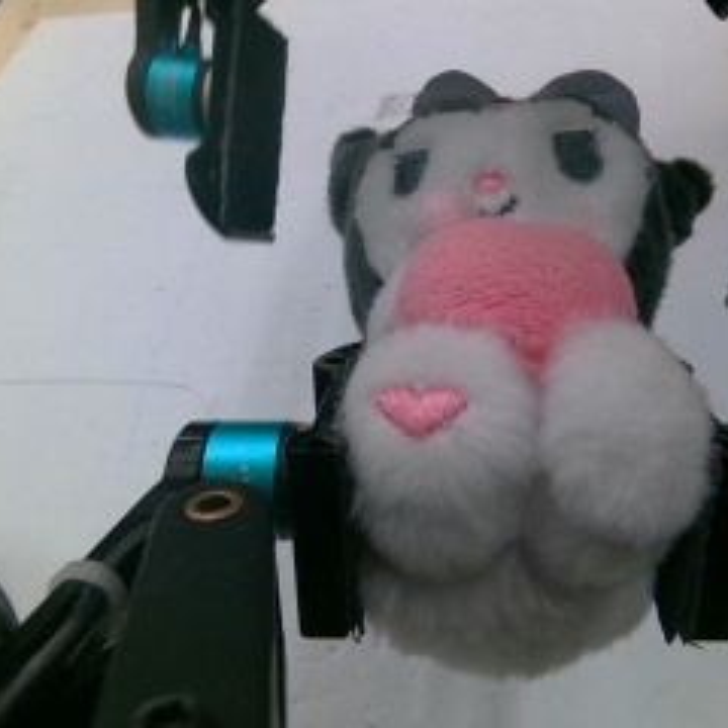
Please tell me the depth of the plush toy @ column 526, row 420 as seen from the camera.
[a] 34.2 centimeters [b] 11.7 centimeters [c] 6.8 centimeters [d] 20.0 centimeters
[c] 6.8 centimeters
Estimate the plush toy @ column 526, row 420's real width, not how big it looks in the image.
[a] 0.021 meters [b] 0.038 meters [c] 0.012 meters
[b] 0.038 meters
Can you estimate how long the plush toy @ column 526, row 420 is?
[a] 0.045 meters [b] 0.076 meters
[b] 0.076 meters
